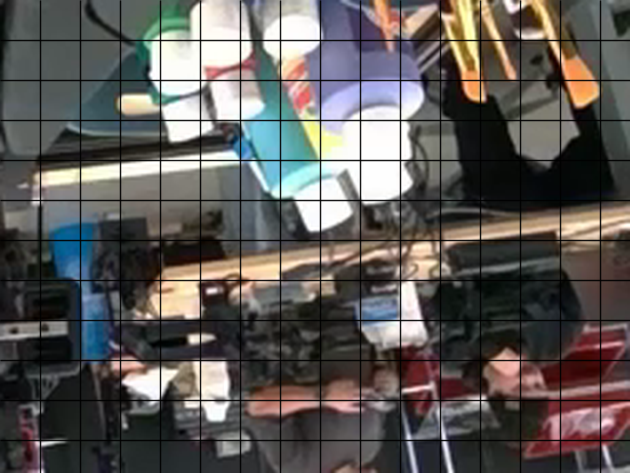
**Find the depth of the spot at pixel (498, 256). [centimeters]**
241cm

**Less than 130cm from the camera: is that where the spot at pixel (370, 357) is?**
No

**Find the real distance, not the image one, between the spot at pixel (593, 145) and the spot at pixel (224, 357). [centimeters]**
148cm

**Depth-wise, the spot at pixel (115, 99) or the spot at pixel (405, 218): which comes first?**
The spot at pixel (115, 99)

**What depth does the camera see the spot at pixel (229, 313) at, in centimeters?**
221cm

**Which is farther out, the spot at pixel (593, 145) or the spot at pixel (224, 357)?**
The spot at pixel (593, 145)

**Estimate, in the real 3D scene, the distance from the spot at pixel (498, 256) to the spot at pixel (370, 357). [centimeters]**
50cm

